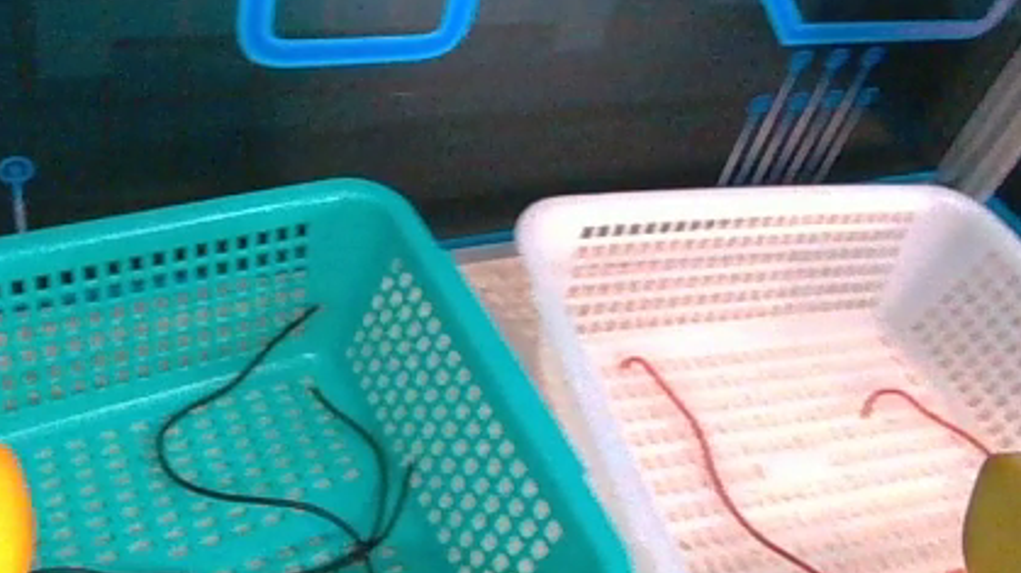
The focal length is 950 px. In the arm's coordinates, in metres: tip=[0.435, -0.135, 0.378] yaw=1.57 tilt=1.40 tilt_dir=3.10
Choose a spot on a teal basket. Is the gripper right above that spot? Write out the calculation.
Teal basket: pixel (456, 376)
Spot straight below the gripper: below the image
Offset right in the image ≈ 0.049 m
Offset up in the image ≈ 0.245 m
Image right, in the arm's axes = (cos(yaw), sin(yaw)) = (cos(1.57), sin(1.57)) = (0.001, 1.000)
Image up, in the arm's axes = (-sin(yaw), cos(yaw)) = (-1.000, 0.001)
Move = offset right × image right + offset up × image up = 0.049 × (0.001, 1.000) + 0.245 × (-1.000, 0.001) = (-0.245, 0.049) m
Goal = tip + move = (0.435, -0.135) + (-0.245, 0.049) = (0.190, -0.086) m
Distance to move = √((-0.245)² + 0.049²) = 0.250 m
Lined up (within 0.02 m)? 0.250 ≥ 0.02, so no
